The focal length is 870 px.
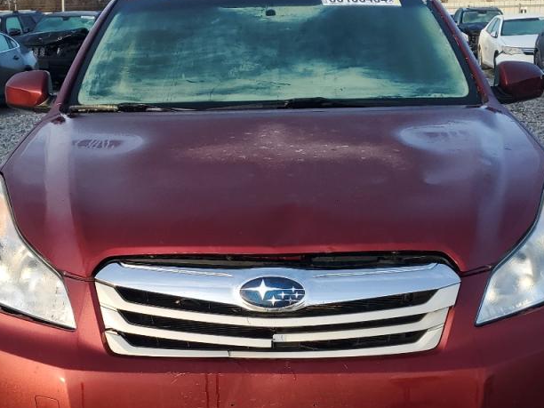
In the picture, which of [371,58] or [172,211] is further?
[371,58]

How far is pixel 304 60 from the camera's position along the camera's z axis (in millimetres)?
3566

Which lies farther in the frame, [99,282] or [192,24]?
[192,24]

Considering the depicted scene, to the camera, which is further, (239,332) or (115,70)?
(115,70)

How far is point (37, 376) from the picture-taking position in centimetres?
212

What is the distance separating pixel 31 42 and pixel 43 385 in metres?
18.7

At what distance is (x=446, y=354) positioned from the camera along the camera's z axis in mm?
2103

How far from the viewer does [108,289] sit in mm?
2160

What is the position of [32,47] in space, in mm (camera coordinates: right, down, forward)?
(-5188, -3360, 19131)

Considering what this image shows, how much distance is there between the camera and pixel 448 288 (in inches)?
84.8

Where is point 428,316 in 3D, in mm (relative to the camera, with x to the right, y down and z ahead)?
(385, 277, 2135)

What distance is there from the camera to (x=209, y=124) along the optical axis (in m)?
3.02

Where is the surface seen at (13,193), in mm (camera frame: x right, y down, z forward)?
(-764, -30, 2569)

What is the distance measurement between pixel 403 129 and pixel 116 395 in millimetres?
1396

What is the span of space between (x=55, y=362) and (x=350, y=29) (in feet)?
6.91

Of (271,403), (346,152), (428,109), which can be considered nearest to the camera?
(271,403)

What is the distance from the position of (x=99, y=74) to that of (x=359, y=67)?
106 centimetres

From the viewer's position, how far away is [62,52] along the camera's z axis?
687 inches

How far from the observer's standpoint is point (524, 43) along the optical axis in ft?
67.1

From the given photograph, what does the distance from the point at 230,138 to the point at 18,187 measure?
0.70m

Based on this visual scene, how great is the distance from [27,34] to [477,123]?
63.7 feet

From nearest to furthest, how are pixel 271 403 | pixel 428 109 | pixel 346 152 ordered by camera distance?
pixel 271 403 → pixel 346 152 → pixel 428 109

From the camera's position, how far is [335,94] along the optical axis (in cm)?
340
